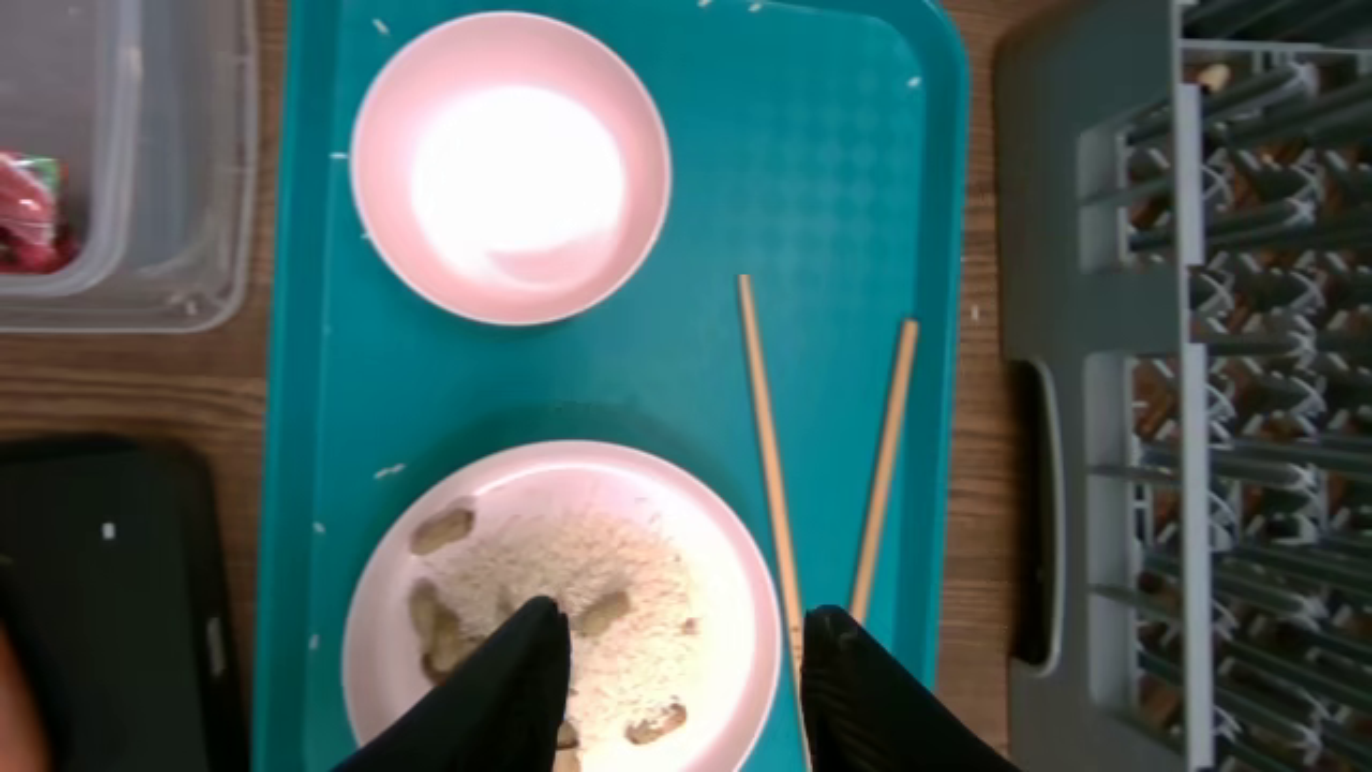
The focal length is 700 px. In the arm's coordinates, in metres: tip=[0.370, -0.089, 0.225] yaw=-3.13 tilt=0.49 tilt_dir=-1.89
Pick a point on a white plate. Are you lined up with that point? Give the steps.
White plate: pixel (569, 474)
Spot straight below the gripper: (599, 463)
Offset right in the image: about -0.013 m
Offset up in the image: about -0.005 m
Image right, in the arm's axes = (cos(yaw), sin(yaw)) = (cos(-3.13), sin(-3.13)) = (-1.000, -0.012)
Image up, in the arm's axes = (-sin(yaw), cos(yaw)) = (0.012, -1.000)
Move = offset right * image right + offset up * image up = -0.013 * (-1.000, -0.012) + (-0.005) * (0.012, -1.000) = (0.013, 0.005) m
Target = tip + move = (0.370, -0.089) + (0.013, 0.005) = (0.383, -0.084) m
Length of the move = sqrt(0.013^2 + 0.005^2) = 0.014 m
Lined up (within 0.02 m)? 0.014 < 0.02, so yes
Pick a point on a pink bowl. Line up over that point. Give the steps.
Pink bowl: pixel (511, 157)
Spot straight below the gripper: (599, 463)
Offset right in the image: about -0.039 m
Offset up in the image: about 0.133 m
Image right, in the arm's axes = (cos(yaw), sin(yaw)) = (cos(-3.13), sin(-3.13)) = (-1.000, -0.012)
Image up, in the arm's axes = (-sin(yaw), cos(yaw)) = (0.012, -1.000)
Move = offset right * image right + offset up * image up = -0.039 * (-1.000, -0.012) + 0.133 * (0.012, -1.000) = (0.041, -0.133) m
Target = tip + move = (0.370, -0.089) + (0.041, -0.133) = (0.411, -0.222) m
Length of the move = sqrt(0.041^2 + (-0.133)^2) = 0.139 m
Lined up to begin with (within 0.02 m)? 0.139 >= 0.02, so no
